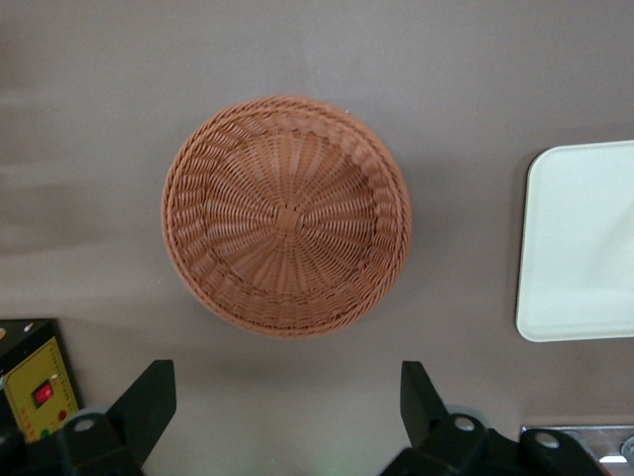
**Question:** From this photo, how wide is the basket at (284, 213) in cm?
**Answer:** 28.9 centimeters or so.

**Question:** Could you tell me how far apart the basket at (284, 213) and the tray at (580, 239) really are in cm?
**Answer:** Estimated: 37.9 centimeters.

